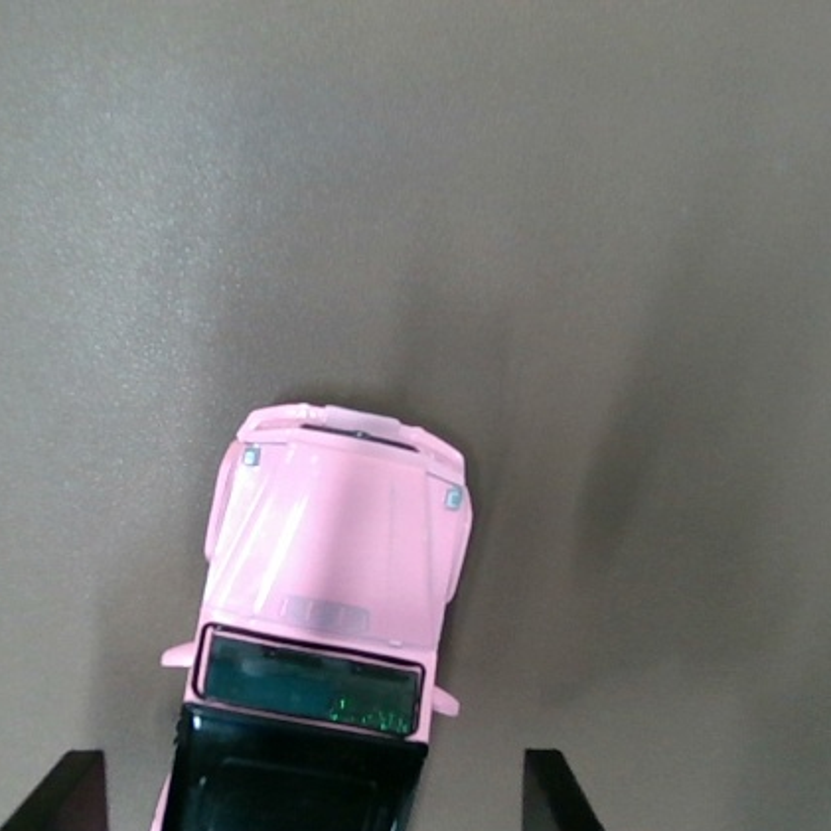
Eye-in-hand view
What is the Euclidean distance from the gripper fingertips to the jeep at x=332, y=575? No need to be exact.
The jeep at x=332, y=575 is 49 mm away.

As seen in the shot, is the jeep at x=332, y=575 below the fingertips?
No.

